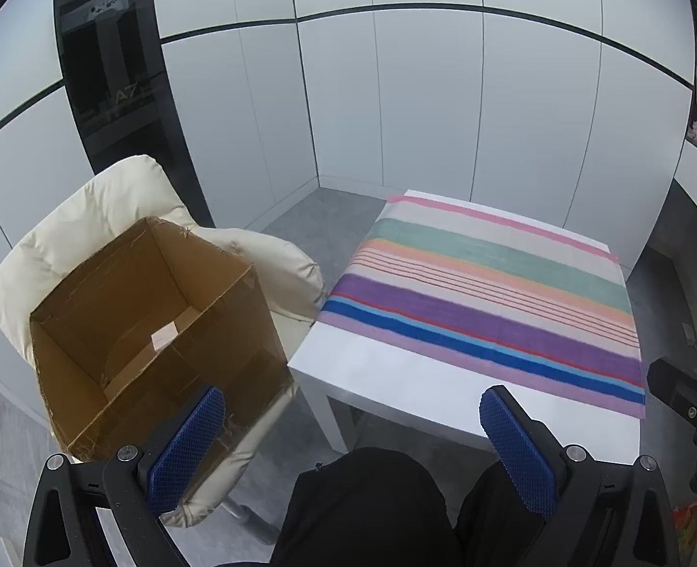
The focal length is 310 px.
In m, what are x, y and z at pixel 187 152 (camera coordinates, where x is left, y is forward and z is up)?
(0.621, 0.987, 0.514)

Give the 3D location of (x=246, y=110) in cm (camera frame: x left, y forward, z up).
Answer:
(44.8, 114.0, 77.2)

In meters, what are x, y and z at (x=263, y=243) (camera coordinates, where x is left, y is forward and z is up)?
(0.145, 0.502, 0.070)

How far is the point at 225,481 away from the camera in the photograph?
34.3cm

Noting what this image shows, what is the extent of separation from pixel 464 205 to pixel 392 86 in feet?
2.803

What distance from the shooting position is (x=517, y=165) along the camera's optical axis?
1.091 meters

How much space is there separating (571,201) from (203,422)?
144.1cm

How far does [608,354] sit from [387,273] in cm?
41.8

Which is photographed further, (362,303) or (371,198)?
(371,198)

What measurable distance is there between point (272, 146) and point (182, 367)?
4.468 ft

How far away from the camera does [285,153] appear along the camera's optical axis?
1459mm

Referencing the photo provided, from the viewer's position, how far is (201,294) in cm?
47.5

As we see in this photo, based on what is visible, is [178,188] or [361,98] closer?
[178,188]

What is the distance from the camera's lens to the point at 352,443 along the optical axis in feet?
2.254

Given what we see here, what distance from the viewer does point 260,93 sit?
1.158 metres

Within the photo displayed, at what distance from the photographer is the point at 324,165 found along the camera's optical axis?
1.674m

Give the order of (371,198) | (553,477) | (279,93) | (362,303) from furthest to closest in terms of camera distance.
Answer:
(371,198), (279,93), (362,303), (553,477)

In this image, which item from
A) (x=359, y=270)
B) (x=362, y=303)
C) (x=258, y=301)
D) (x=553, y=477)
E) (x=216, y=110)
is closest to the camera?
(x=553, y=477)

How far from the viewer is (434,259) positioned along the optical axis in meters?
0.542

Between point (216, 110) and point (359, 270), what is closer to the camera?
point (359, 270)

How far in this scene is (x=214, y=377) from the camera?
291 mm

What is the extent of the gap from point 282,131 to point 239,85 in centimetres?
36.5

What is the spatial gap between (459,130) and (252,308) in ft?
4.022
